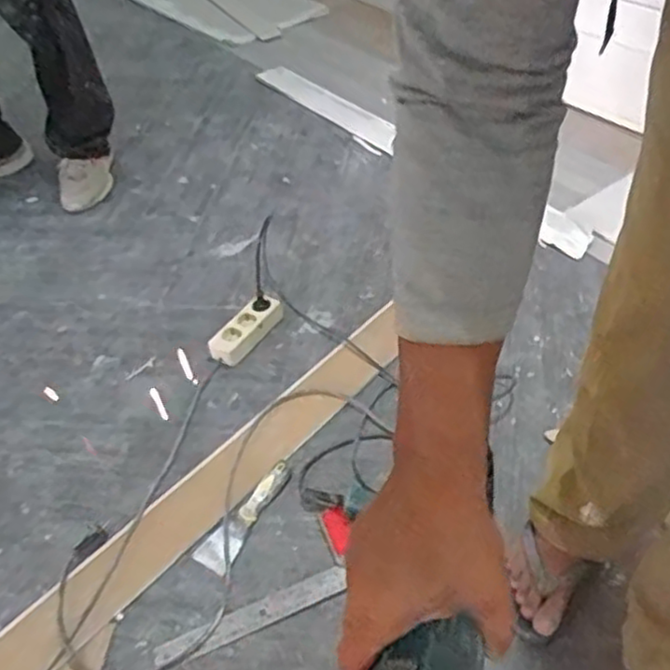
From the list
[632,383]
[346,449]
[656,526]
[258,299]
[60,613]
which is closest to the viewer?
[632,383]

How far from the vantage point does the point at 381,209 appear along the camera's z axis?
5.199 feet

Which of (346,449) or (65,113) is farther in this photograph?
(65,113)

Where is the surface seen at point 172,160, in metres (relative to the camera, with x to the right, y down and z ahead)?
(-0.436, -0.470, 1.893)

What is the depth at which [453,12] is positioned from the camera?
0.321 m

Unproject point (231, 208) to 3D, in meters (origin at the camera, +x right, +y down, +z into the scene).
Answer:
(-0.242, -0.300, 1.654)

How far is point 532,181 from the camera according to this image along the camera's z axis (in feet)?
1.236

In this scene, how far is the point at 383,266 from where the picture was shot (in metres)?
1.427

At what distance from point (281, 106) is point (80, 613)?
159.0 centimetres

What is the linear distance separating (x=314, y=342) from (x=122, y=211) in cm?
68.4

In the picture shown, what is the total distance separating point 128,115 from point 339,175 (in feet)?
2.276

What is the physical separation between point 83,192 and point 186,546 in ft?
3.363

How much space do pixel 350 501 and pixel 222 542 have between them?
19.5 centimetres

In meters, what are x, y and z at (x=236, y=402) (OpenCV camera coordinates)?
(-0.170, 0.117, 1.226)

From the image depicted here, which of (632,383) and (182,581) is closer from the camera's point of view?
(632,383)

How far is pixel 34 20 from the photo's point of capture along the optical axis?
1631 mm

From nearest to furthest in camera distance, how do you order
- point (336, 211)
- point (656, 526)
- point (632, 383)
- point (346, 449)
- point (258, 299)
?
point (632, 383) < point (656, 526) < point (346, 449) < point (258, 299) < point (336, 211)

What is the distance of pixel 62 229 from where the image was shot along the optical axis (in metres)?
1.652

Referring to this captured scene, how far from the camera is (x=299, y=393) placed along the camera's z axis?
121.1cm

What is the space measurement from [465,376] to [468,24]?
0.185 m

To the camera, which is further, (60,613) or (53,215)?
(53,215)

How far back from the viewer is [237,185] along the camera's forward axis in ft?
5.692

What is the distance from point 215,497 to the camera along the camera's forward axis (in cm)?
108.2
